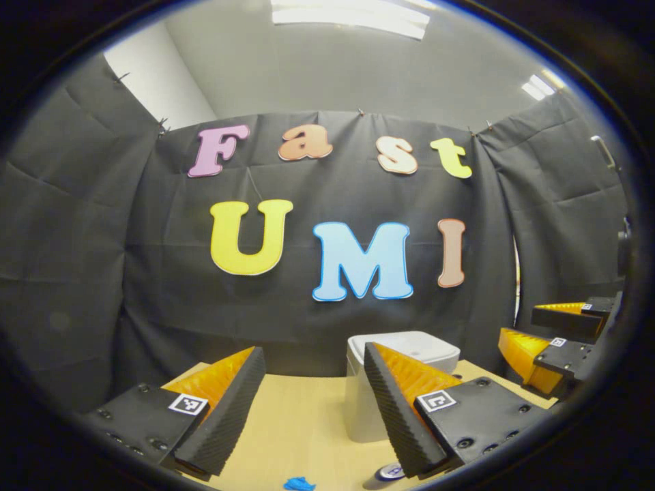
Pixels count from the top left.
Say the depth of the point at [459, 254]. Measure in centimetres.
89.9
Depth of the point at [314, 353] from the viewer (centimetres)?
79.2
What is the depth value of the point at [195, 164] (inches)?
36.6
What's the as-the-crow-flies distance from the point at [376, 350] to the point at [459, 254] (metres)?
0.948
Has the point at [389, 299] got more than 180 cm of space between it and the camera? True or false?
false
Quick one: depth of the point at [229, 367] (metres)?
0.121
